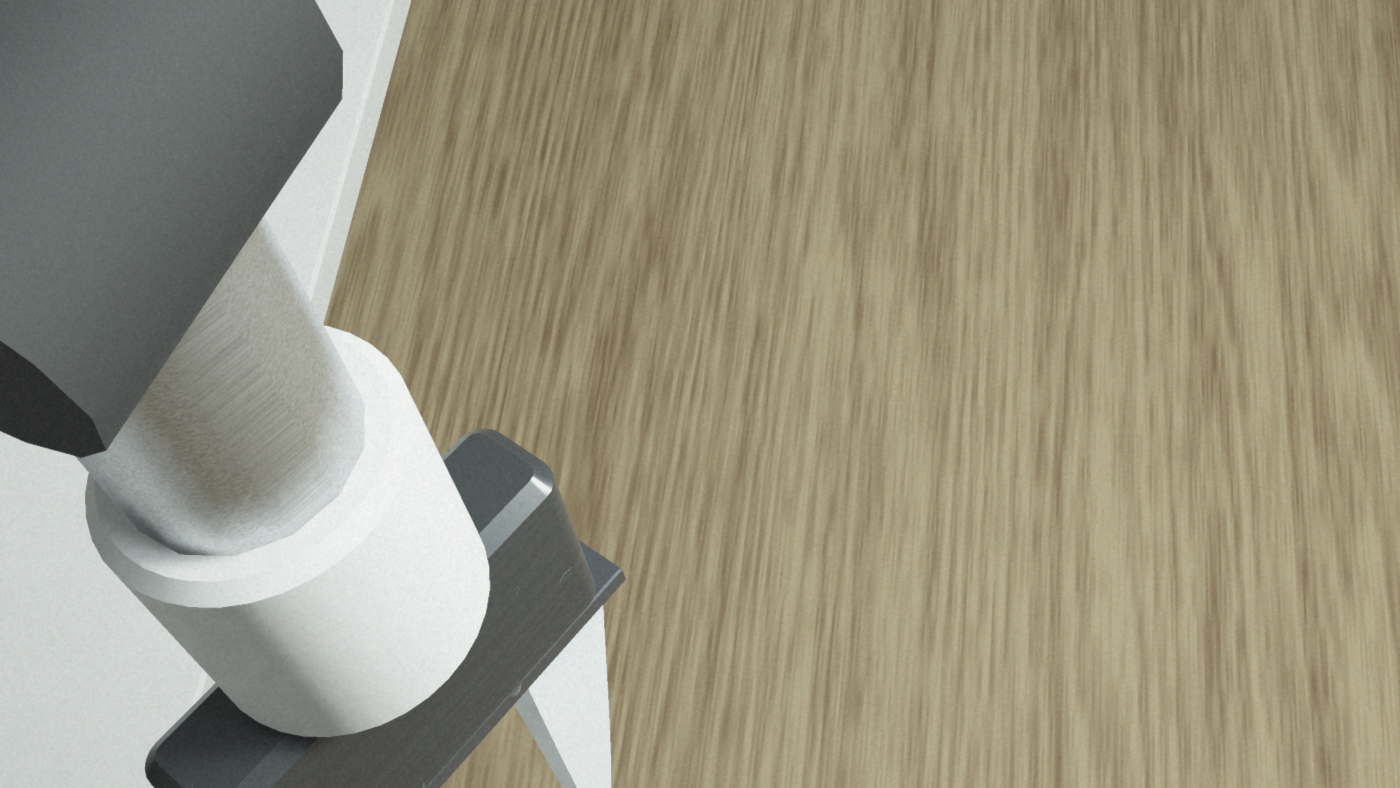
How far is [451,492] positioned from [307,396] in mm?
50

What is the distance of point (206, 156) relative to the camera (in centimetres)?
18.1

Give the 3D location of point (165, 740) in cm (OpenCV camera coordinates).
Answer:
(-10.1, 6.6, 28.3)

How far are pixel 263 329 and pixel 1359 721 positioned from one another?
1194 millimetres

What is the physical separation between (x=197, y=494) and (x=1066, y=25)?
141.3 centimetres

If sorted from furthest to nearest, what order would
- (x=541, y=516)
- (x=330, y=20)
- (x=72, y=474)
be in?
(x=330, y=20), (x=72, y=474), (x=541, y=516)

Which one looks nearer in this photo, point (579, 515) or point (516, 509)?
point (516, 509)

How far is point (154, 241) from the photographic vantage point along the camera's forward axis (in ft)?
0.580

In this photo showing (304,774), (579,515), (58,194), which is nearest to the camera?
(58,194)

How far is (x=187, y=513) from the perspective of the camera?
8.88 inches

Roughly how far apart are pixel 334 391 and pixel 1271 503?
119.4 centimetres

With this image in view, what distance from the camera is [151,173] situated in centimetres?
17.4

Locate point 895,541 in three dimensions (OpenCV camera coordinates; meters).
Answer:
(0.165, 0.125, 1.263)

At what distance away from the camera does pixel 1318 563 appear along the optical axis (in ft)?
4.154

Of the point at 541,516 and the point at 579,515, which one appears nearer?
the point at 541,516

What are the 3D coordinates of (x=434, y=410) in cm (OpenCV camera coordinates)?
(-23.1, 1.4, 130.2)

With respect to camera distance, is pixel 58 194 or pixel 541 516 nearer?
pixel 58 194

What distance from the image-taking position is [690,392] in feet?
4.320

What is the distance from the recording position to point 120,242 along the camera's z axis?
0.564 feet

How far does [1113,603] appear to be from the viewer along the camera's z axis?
1.245m

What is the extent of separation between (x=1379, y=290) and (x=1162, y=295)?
20.4 cm

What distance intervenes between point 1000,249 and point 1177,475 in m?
0.263

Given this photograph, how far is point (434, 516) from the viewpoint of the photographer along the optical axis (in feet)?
0.846
